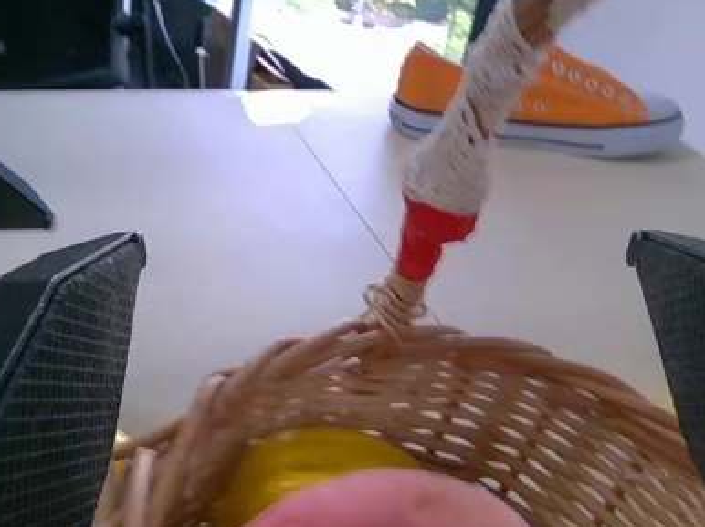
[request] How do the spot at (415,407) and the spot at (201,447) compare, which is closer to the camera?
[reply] The spot at (201,447)
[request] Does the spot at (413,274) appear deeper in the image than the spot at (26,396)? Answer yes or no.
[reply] Yes
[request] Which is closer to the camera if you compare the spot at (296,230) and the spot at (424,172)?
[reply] The spot at (424,172)
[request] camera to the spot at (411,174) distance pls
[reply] 0.197 m
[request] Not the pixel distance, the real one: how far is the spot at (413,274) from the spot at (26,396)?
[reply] 0.159 m
